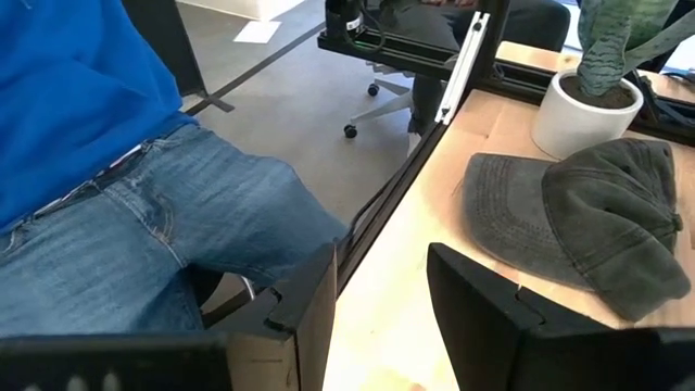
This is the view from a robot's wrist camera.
- What is the vector from the point where the gripper's fingertips close together to the hat? Camera axes: x right, y up, z backward. Unit: mm.
= (183, -1, -200)
